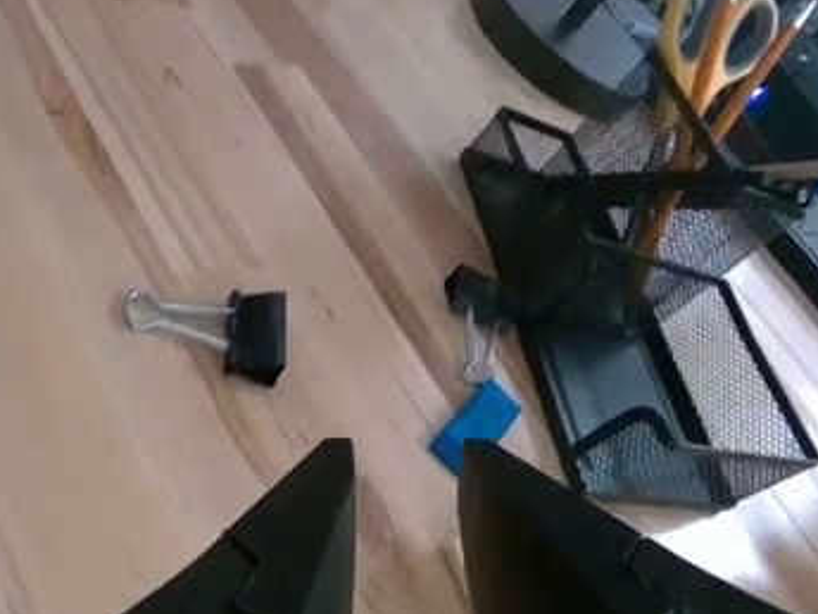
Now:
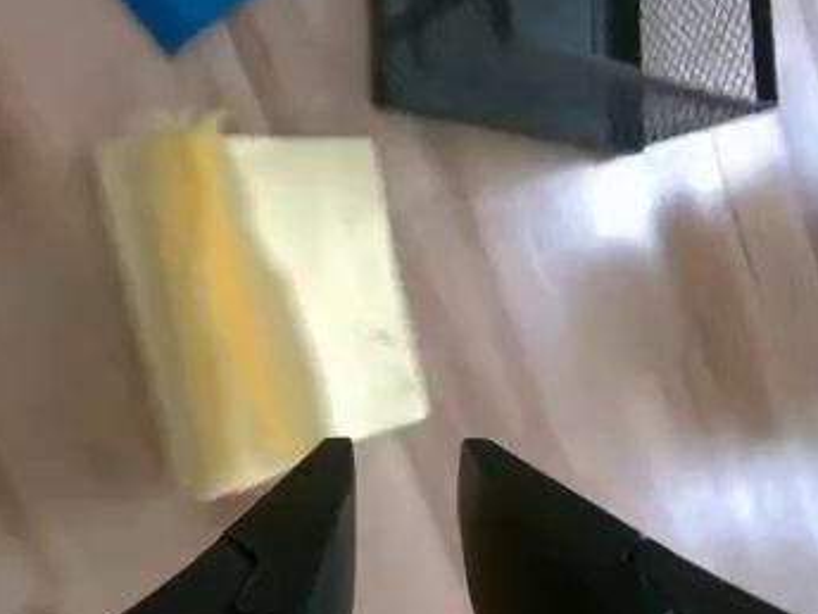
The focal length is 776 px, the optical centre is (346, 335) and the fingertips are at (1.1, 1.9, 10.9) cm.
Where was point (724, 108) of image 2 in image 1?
[779, 465]
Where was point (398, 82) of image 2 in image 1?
[584, 482]
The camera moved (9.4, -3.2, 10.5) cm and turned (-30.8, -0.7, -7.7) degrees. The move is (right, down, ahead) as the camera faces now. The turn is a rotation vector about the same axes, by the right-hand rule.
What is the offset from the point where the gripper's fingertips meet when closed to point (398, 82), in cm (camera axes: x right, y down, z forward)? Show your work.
Same point in image 1: (584, 482)
Lens distortion: small
With the camera's turn undone = (584, 482) rotated by (30.8, 0.7, 7.7) degrees = (610, 86)
Shift in x = 610 - 398 = 212 px
Pixels from centre = 610 - 346 = 264 px
Depth = (focal length × move right - pixels from centre × move ahead) / shift = (776 × 9.4 - 264 × 10.5) / 212 = (7294.4 - 2772) / 212 = 4522.4 / 212 = 21.3 cm
Right of the camera = (x - centre x) × depth / focal length = (398 - 346) × 21.3 / 776 = 1.4 cm
Down from the camera = (y - centre y) × depth / focal length = (82 - 335) × 21.3 / 776 = -6.9 cm
From the fingertips = (right, down, depth) - fingertips = (1.4, -6.9, 21.3) - (1.1, 1.9, 10.9) = (0.3, -8.8, 10.4) cm
Between the fingers? no
